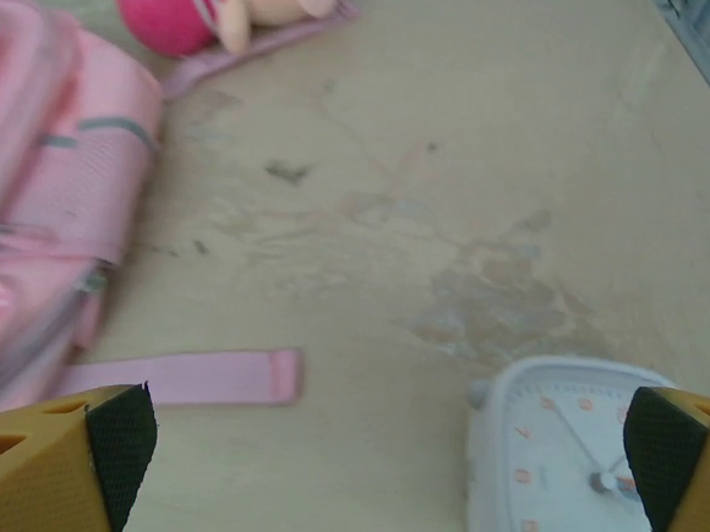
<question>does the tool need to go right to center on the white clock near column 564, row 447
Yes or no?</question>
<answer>yes</answer>
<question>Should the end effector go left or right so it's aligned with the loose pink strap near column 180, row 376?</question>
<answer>Left, I think.</answer>
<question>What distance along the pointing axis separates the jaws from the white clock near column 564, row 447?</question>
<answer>Approximately 5.4 centimetres.</answer>
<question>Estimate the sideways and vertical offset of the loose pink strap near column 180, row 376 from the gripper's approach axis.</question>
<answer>Shift 10.5 centimetres left and 9.3 centimetres down.</answer>
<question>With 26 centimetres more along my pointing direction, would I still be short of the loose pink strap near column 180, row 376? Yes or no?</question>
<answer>no</answer>
